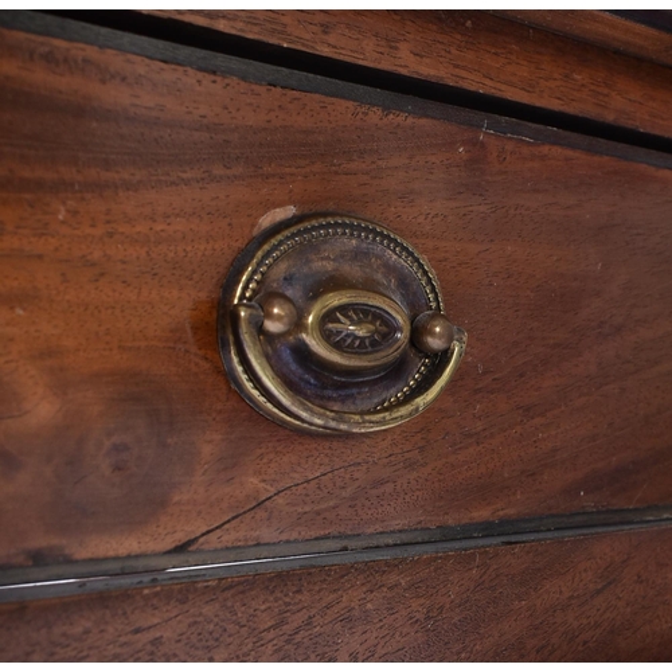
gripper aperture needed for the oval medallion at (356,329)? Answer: About 2.3cm.
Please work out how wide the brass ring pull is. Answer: 5.6cm
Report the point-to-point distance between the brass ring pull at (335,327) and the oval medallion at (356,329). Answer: About 0.5cm.
